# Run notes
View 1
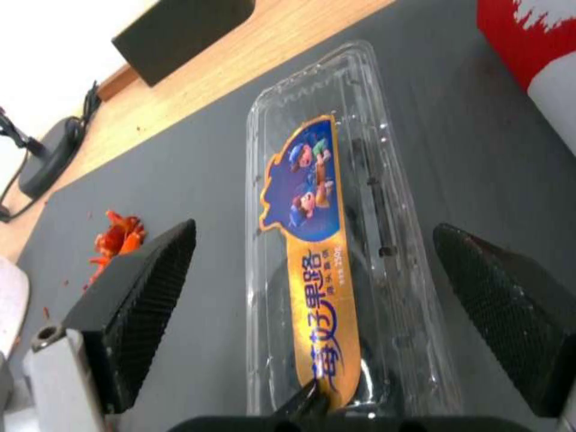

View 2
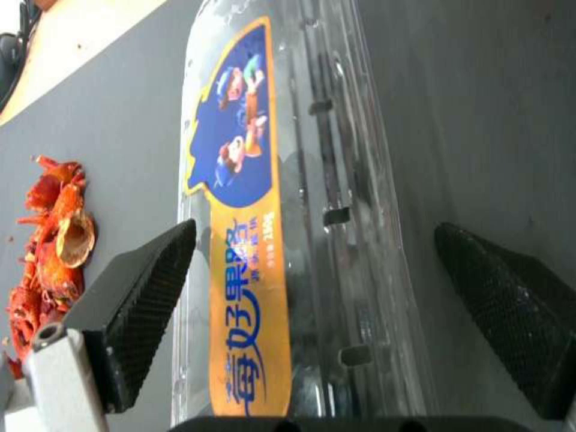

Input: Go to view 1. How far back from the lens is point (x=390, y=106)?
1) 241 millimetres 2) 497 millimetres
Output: 1) 241 millimetres
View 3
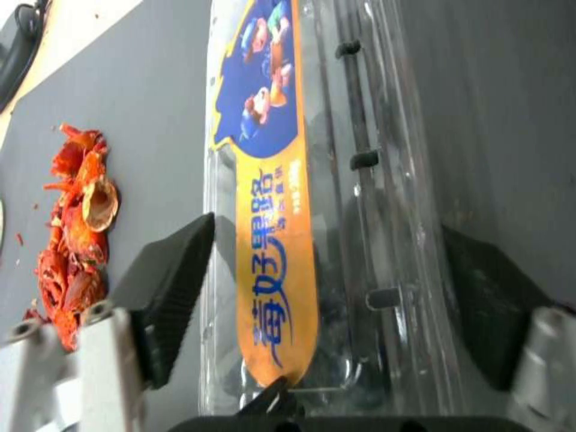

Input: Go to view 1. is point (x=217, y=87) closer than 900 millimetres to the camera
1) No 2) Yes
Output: 2) Yes
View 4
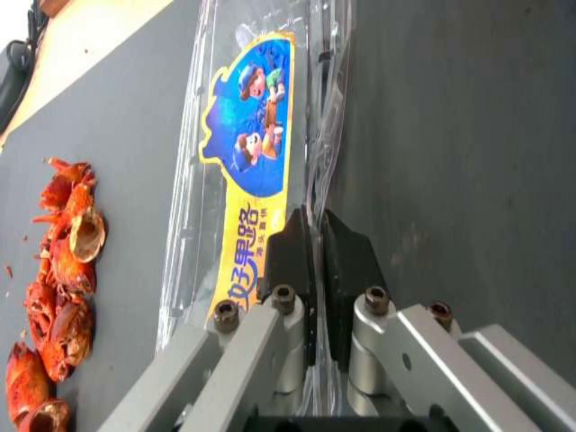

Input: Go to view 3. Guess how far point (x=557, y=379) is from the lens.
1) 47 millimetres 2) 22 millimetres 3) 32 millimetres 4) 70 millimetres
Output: 4) 70 millimetres
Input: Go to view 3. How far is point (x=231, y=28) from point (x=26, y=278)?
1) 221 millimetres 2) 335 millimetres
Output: 2) 335 millimetres
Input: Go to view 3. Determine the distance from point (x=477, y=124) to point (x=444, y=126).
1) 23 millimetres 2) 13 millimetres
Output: 2) 13 millimetres
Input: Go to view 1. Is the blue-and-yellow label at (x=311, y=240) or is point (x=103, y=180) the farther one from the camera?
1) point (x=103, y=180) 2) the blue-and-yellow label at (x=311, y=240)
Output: 1) point (x=103, y=180)
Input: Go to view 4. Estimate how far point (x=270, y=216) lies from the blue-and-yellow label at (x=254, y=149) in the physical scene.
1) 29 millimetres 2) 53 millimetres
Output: 1) 29 millimetres
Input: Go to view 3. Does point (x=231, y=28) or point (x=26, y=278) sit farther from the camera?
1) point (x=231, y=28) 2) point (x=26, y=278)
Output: 2) point (x=26, y=278)
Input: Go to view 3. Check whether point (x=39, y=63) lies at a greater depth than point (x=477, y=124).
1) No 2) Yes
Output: 2) Yes
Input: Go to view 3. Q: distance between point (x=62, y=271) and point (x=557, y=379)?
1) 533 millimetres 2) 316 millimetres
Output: 2) 316 millimetres
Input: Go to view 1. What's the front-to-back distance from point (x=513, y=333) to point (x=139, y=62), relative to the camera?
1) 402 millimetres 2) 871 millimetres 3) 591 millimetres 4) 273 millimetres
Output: 1) 402 millimetres
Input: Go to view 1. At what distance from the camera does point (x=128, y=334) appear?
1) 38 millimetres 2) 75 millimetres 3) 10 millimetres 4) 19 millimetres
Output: 2) 75 millimetres
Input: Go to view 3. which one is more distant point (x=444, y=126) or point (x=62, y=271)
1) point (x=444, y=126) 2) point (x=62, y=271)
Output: 2) point (x=62, y=271)
